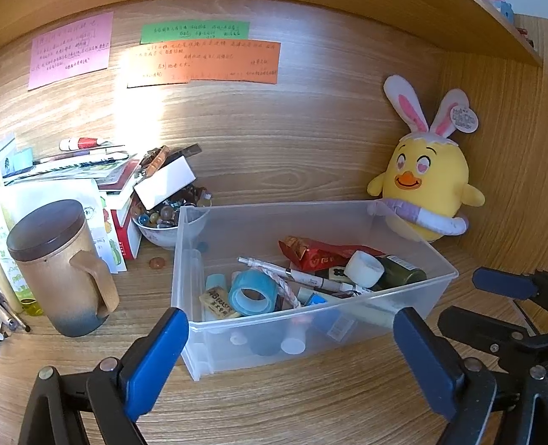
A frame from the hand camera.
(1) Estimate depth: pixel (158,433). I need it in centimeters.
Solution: 13.2 cm
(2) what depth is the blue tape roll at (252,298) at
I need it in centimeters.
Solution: 20.5 cm
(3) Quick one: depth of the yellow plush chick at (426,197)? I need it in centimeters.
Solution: 32.1 cm
